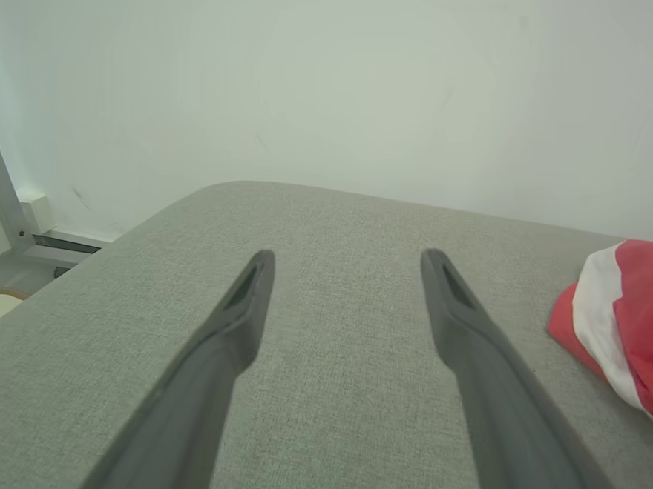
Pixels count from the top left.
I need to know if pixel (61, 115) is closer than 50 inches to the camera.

Yes.

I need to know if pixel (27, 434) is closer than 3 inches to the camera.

No.

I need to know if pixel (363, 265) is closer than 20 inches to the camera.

Yes.

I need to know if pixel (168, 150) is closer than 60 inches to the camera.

Yes.

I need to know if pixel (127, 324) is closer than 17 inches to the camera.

Yes.

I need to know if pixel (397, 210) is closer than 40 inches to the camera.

Yes.

